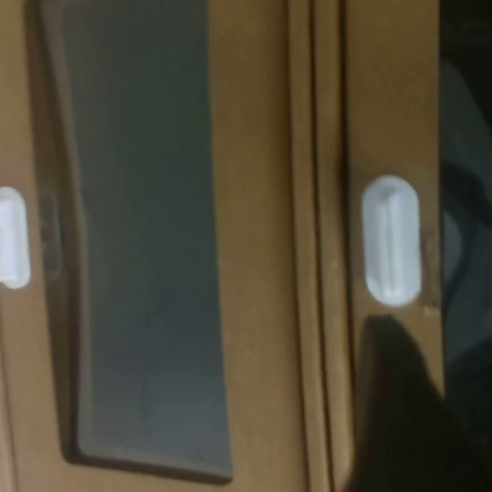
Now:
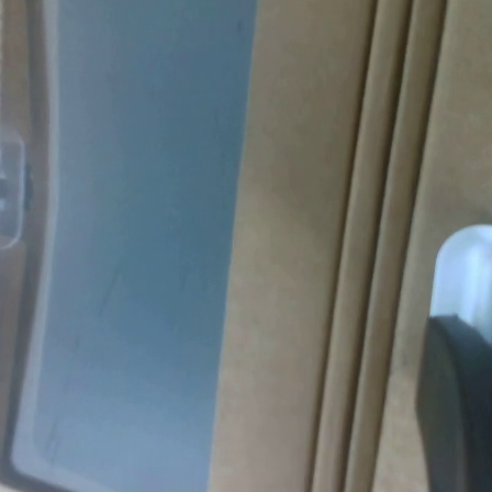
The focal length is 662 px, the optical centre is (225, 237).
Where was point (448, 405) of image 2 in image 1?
on the gripper
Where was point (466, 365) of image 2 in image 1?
on the gripper
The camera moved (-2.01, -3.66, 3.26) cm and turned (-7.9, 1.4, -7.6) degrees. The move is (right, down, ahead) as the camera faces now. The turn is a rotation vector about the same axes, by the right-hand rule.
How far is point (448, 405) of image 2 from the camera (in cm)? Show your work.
Match in image 1: it moves with the camera, so can't triangulate
Depth ≈ 9.5 cm
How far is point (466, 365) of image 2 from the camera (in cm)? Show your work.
Match in image 1: it moves with the camera, so can't triangulate
Depth ≈ 9.4 cm
